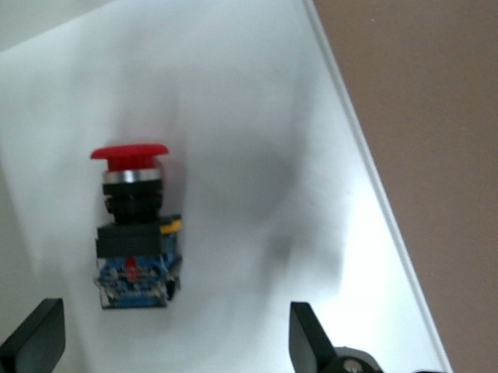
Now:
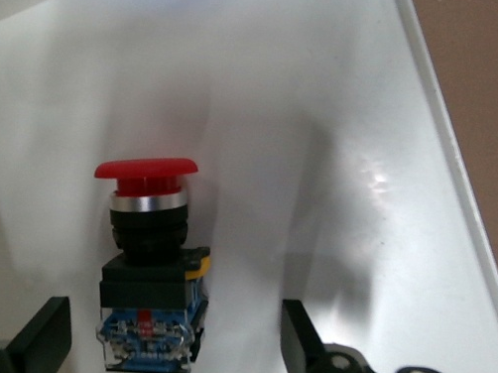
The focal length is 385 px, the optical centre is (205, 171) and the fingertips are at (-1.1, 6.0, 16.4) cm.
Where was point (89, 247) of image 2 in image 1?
[87, 224]
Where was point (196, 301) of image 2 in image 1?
[171, 255]
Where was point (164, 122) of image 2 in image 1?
[144, 122]
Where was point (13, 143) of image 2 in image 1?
[25, 146]
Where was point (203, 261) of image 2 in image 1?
[175, 221]
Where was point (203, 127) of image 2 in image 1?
[174, 122]
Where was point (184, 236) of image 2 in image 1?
[159, 203]
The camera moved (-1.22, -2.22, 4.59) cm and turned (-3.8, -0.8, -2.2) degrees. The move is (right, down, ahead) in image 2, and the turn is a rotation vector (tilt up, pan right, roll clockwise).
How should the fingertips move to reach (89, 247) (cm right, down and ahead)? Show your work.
Match in image 1: (87, 224)
Lens distortion: small
Without the rotation = (87, 224) rotated by (3.8, 0.8, 2.2) degrees = (92, 194)
Shift in y = 194 - 247 = -53 px
Pixels from centre = 194 - 171 = 23 px
Depth = (focal length * move down - pixels from centre * move ahead) / shift = (385 * (-2.22) - 23 * 4.59) / (-53) = (-854.7 - 105.57) / (-53) = -960.27 / (-53) = 18.1 cm
Right of the camera = (x - centre x) * depth / focal length = (89 - 205) * 18.1 / 385 = -5.5 cm
Down from the camera = (y - centre y) * depth / focal length = (247 - 171) * 18.1 / 385 = 3.6 cm
Offset = (right, down, depth) - fingertips = (-5.5, 3.6, 18.1) - (-1.1, 6.0, 16.4) = (-4.4, -2.4, 1.7) cm
Between the fingers? no
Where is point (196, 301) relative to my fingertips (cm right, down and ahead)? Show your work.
Match in image 1: (171, 255)
Lens distortion: small
Without the rotation = (171, 255) rotated by (3.8, 0.8, 2.2) degrees = (174, 227)
Shift in y = 227 - 301 = -74 px
Pixels from centre = 227 - 171 = 56 px
Depth = (focal length * move down - pixels from centre * move ahead) / shift = (385 * (-2.22) - 56 * 4.59) / (-74) = (-854.7 - 257.04) / (-74) = -1111.74 / (-74) = 15.0 cm
Right of the camera = (x - centre x) * depth / focal length = (196 - 205) * 15.0 / 385 = -0.4 cm
Down from the camera = (y - centre y) * depth / focal length = (301 - 171) * 15.0 / 385 = 5.1 cm
Offset = (right, down, depth) - fingertips = (-0.4, 5.1, 15.0) - (-1.1, 6.0, 16.4) = (0.7, -0.9, -1.4) cm
Between the fingers? maybe
